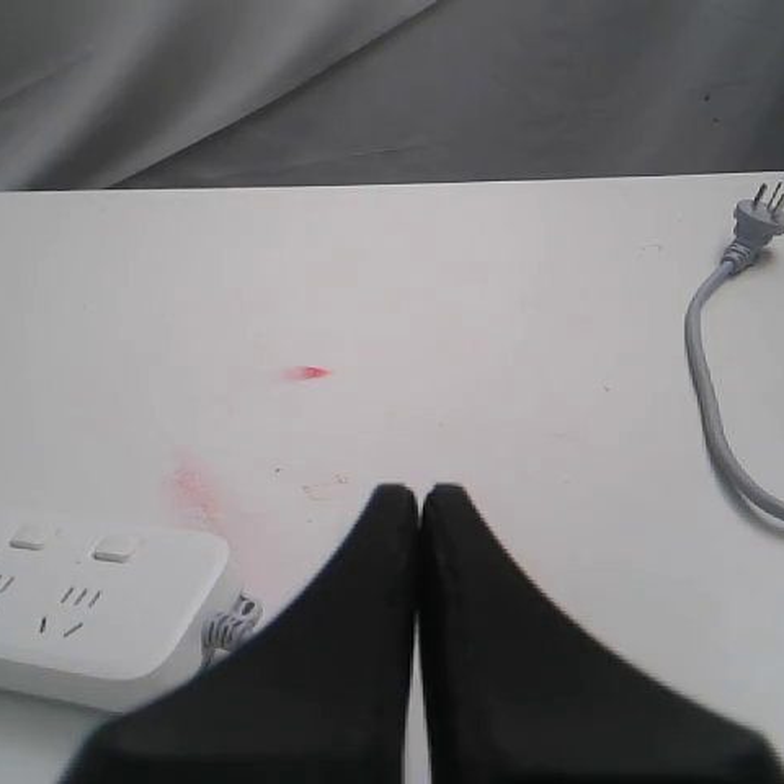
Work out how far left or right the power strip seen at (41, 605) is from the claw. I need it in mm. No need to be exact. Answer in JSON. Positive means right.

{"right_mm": -142}

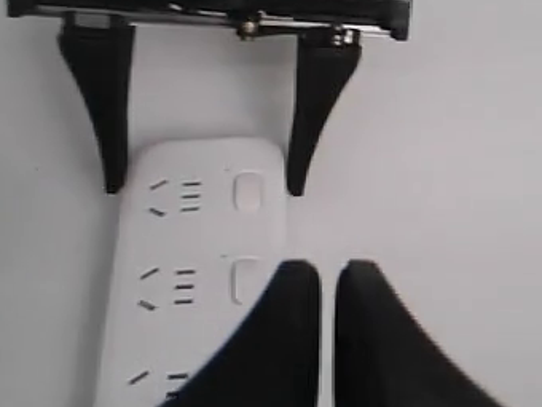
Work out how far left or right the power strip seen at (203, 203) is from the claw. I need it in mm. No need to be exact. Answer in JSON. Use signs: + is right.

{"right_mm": -49}

